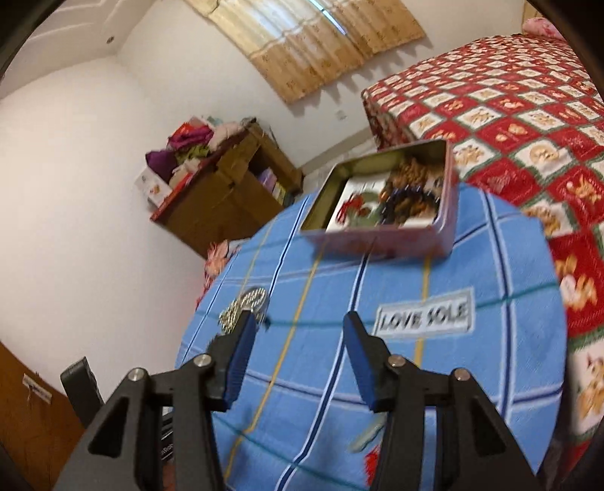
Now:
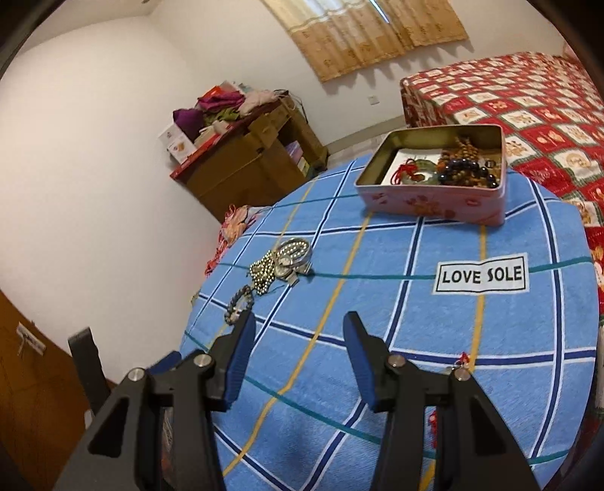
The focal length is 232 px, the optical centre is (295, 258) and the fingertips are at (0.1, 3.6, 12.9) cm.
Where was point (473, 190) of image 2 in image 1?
[410, 228]
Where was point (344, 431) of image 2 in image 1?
[293, 467]
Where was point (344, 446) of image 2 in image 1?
[292, 479]
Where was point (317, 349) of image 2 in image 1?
[273, 394]
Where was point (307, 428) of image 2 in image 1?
[265, 463]
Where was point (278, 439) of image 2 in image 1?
[245, 471]
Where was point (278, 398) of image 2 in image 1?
[244, 436]
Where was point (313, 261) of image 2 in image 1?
[270, 309]
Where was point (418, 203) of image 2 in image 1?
[358, 245]
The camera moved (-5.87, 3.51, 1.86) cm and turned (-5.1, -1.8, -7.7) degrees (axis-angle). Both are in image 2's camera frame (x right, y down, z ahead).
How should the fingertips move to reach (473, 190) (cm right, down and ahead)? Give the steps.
Match in image 1: (410, 228)
Lens distortion: too large to triangulate
Estimated depth ≈ 16.5 cm
Right of the camera ≈ 17.0 cm
Down from the camera ≈ -6.4 cm
From the fingertips = (right, down, depth) - fingertips = (17.0, -6.4, 16.5) - (0.1, 3.6, 12.9) = (16.9, -10.0, 3.6) cm
Is that point where the fingertips would close? no
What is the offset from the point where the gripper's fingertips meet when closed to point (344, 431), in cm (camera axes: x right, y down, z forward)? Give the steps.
Match in image 1: (293, 467)
Lens distortion: too large to triangulate
Estimated depth ≈ 14.2 cm
Right of the camera ≈ 3.9 cm
Down from the camera ≈ 13.7 cm
From the fingertips = (right, down, depth) - fingertips = (3.9, 13.7, 14.2) - (0.1, 3.6, 12.9) = (3.8, 10.1, 1.3) cm
Is that point where the fingertips would close? no
